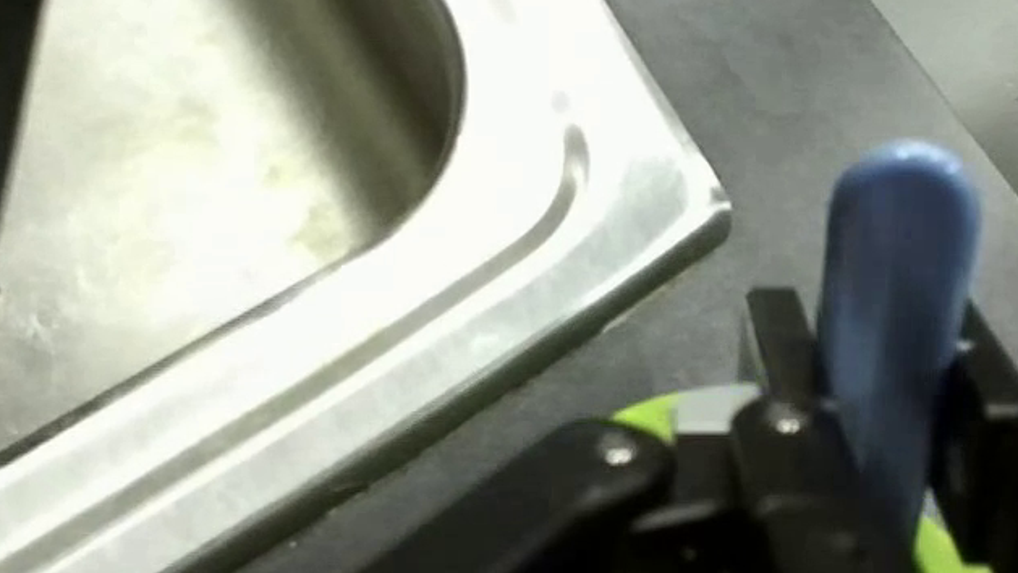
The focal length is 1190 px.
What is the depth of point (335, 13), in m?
0.393
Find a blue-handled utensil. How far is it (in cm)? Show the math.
Location: (899, 238)
Endpoints: (818, 326), (956, 344)
Apparent span = √((956 - 818)² + (344 - 326)²) = 139 px
Actual span ≈ 1.7 cm
Depth = focal length × actual span / apparent span = 1190 × 1.7 / 139 = 14.6 cm
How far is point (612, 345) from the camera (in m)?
0.272
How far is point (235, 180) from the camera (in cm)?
39.9
